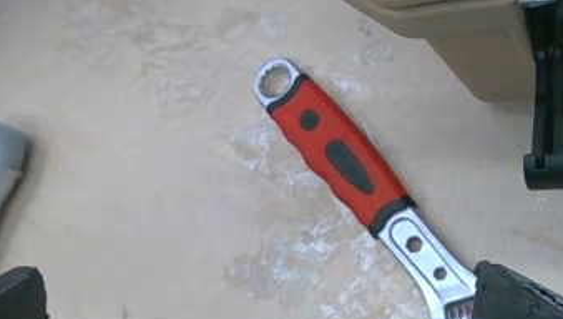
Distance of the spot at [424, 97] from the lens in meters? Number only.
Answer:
0.412
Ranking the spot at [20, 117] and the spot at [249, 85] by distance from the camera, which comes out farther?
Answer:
spot at [20, 117]
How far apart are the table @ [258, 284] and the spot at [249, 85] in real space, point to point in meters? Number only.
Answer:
0.130
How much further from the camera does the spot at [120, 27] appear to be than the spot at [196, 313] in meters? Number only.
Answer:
0.099
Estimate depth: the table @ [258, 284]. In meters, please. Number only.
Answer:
0.428
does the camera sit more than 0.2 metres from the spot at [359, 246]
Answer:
yep
